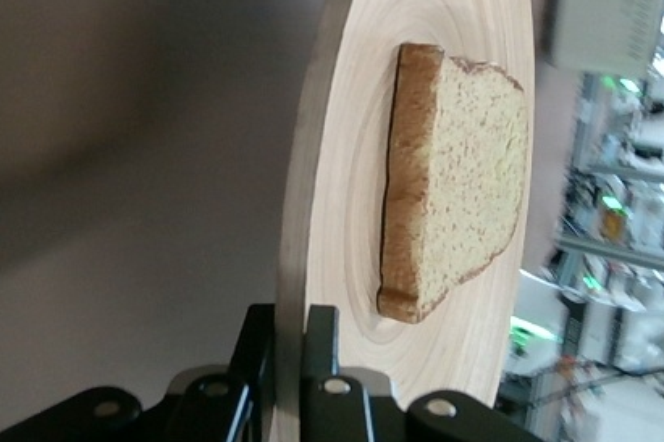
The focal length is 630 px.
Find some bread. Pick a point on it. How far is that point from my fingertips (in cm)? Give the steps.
Where the fingertips would meet: pixel (290, 366), depth ≈ 16.4 cm
Bread: pixel (459, 129), depth ≈ 25.0 cm
Forward = object depth − fingertip depth = 25.0 − 16.4 = 8.6 cm
Right of the fingertips ≈ 6.2 cm
Down from the fingertips ≈ -6.2 cm
Straight-line distance = √(forward² + right² + down²) = √(8.6² + 6.2² + (-6.2)²) = 12.3 cm
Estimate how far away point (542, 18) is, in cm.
102.2
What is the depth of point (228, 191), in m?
0.328
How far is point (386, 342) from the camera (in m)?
0.248
